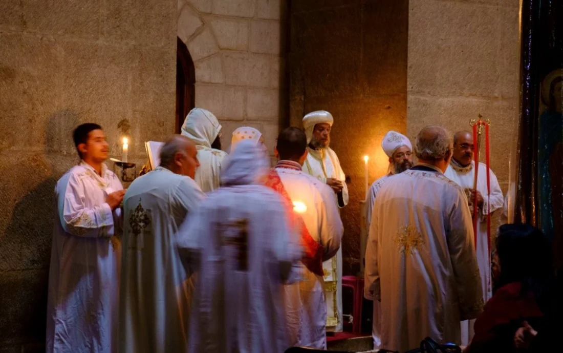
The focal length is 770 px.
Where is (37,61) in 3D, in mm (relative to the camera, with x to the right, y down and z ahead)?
(-2029, -958, 6391)

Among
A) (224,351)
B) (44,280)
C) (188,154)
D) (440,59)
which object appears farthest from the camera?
(440,59)

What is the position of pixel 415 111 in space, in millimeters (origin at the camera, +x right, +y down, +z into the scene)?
(1412, -686, 8102)

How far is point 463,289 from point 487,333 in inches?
65.1

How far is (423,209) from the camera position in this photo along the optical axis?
16.7 feet

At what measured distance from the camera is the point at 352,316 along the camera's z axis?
25.3 ft

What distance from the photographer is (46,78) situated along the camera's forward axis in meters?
6.42

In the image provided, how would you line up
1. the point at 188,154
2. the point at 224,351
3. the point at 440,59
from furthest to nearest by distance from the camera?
1. the point at 440,59
2. the point at 188,154
3. the point at 224,351

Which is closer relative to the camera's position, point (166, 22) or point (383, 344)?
point (383, 344)

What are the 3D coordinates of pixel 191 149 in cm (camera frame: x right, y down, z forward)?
(-60, -18, 509)

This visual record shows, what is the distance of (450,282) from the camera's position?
5.08 meters

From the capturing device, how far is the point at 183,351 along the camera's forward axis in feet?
16.7

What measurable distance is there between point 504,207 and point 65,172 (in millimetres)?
4544

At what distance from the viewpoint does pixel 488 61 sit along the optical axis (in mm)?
8422

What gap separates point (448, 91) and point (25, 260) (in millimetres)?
4632

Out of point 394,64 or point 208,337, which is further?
point 394,64

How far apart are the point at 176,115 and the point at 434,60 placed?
3.06 meters

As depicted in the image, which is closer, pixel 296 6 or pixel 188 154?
pixel 188 154

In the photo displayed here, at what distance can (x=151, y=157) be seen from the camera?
627 centimetres

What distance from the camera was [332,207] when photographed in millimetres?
5125

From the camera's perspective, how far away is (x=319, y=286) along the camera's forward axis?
5238 mm

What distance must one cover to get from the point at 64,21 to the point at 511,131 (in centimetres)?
487

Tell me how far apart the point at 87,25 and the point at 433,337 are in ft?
12.7
